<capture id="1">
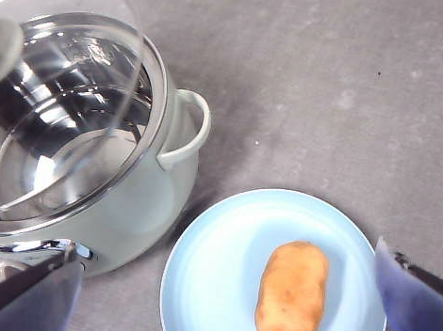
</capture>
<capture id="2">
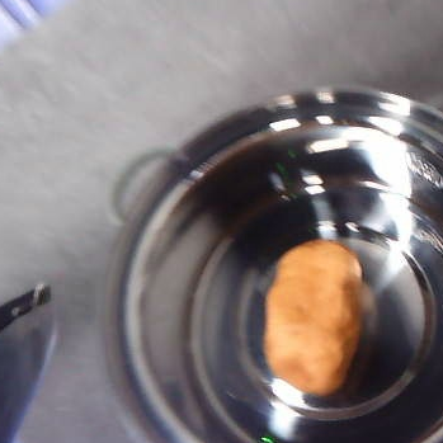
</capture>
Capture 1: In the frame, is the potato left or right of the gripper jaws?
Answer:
right
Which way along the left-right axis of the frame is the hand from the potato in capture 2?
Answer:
left
